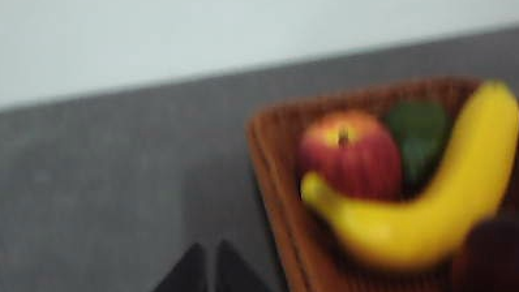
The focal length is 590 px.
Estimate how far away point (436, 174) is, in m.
0.383
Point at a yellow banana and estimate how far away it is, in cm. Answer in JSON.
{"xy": [412, 235], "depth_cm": 32.7}
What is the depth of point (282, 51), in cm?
74.8
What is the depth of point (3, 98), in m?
0.736
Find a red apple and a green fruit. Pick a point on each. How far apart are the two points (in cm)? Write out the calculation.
Red apple: at (346, 146), depth ≈ 37.6 cm
Green fruit: at (417, 124), depth ≈ 41.7 cm
Difference across the image ≈ 6.1 cm
Depth difference = 41.7 − 37.6 = 4.1 cm
Total distance = √(difference across the image² + depth difference²) = √(6.1² + 4.1²) = 7.3 cm
